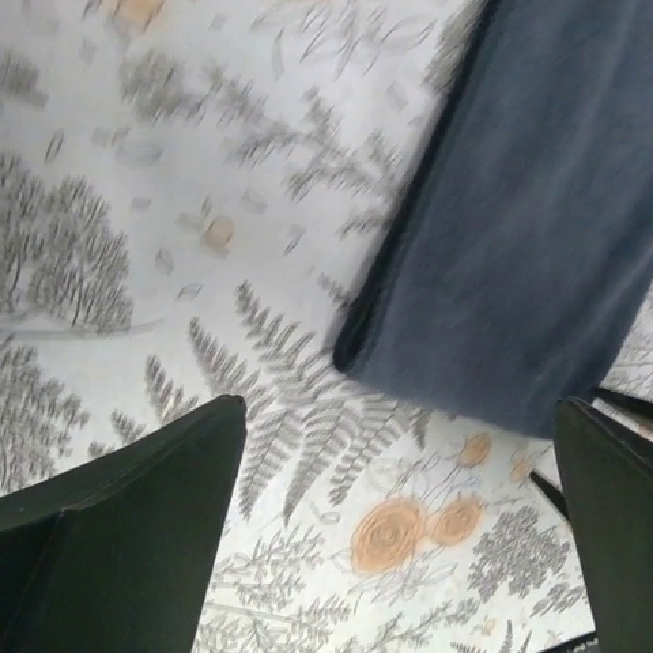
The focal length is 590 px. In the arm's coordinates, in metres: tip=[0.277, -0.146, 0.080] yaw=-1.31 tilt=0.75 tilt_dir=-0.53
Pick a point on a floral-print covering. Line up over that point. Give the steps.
Floral-print covering: pixel (119, 163)
Going straight down, the gripper lands at: (286, 323)
Gap right in the image ≈ -0.046 m
Gap up in the image ≈ 0.057 m
Image right, in the arm's axes = (cos(yaw), sin(yaw)) = (cos(-1.31), sin(-1.31)) = (0.258, -0.966)
Image up, in the arm's axes = (-sin(yaw), cos(yaw)) = (0.966, 0.258)
Move = gap right × image right + gap up × image up = -0.046 × (0.258, -0.966) + 0.057 × (0.966, 0.258) = (0.043, 0.059) m
New position = tip + move = (0.277, -0.146) + (0.043, 0.059) = (0.320, -0.087) m
Distance to move = √(0.043² + 0.059²) = 0.073 m
Lined up to begin with (within 0.02 m)? 0.073 ≥ 0.02, so no
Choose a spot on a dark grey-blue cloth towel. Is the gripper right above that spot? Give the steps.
Dark grey-blue cloth towel: pixel (599, 85)
Going straight down, the gripper lands at: (286, 323)
Gap right in the image ≈ 0.145 m
Gap up in the image ≈ 0.081 m
Image right, in the arm's axes = (cos(yaw), sin(yaw)) = (cos(-1.31), sin(-1.31)) = (0.258, -0.966)
Image up, in the arm's axes = (-sin(yaw), cos(yaw)) = (0.966, 0.258)
Move = gap right × image right + gap up × image up = 0.145 × (0.258, -0.966) + 0.081 × (0.966, 0.258) = (0.116, -0.119) m
New position = tip + move = (0.277, -0.146) + (0.116, -0.119) = (0.393, -0.265) m
Distance to move = √(0.116² + (-0.119)²) = 0.166 m
Lined up (within 0.02 m)? 0.166 ≥ 0.02, so no
